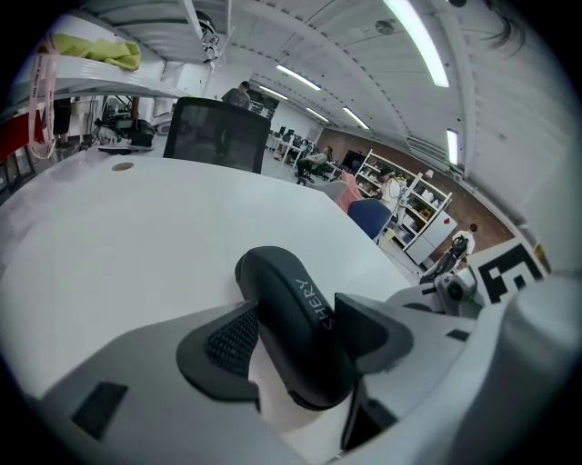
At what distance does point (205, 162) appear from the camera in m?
0.537

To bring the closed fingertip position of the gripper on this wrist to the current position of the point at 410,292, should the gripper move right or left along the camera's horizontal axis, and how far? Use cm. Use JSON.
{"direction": "right", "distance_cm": 11.9}

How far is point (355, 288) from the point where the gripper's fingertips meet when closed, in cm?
18.0

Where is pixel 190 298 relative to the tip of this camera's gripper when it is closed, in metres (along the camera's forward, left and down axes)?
(0.005, 0.115, 0.016)

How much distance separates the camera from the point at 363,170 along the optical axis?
173.46 inches

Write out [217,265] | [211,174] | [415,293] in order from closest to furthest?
[415,293], [217,265], [211,174]

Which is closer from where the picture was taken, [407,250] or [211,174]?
[211,174]

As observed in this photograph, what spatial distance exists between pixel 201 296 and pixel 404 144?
5662 millimetres

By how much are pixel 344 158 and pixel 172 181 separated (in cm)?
611.2

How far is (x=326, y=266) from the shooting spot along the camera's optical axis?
0.255 m

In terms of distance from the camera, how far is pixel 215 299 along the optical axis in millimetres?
129

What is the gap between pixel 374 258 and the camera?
0.358 meters

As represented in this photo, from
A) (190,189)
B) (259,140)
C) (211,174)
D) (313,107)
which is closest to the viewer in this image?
(190,189)

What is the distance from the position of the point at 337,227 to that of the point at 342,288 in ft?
0.710

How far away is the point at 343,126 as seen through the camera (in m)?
4.972

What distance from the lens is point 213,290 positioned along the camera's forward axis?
0.441 ft

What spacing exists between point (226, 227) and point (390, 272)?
0.420m

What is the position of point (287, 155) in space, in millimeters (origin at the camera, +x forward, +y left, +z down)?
(4830, 223, -2876)

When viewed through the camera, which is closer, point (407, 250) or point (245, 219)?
point (245, 219)

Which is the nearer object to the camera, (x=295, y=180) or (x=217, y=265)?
(x=217, y=265)

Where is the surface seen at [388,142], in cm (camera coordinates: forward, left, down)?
(370.4, -328.9, -310.0)

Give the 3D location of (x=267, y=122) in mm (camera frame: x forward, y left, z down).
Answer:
(612, 138, -582)

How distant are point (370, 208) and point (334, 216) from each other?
960mm

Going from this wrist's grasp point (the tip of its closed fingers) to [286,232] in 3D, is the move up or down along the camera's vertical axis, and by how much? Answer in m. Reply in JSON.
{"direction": "up", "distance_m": 0.052}

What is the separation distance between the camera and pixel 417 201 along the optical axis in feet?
10.131

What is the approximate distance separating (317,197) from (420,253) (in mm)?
4016

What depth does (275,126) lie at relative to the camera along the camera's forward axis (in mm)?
4948
